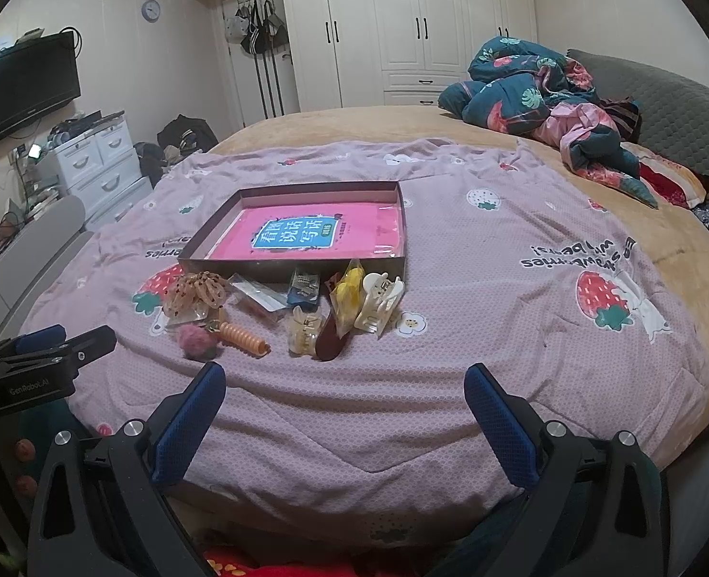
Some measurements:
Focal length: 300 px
Measured from the camera, the point at (333, 39) is 190.8 cm away.
From where the picture was taken, the point at (451, 114) is about 129.4 cm away.
distance from the point at (451, 114) to the point at (512, 462) is roughly 162.4 cm
Measured from the camera, the point at (331, 89) is 225.9 cm away.
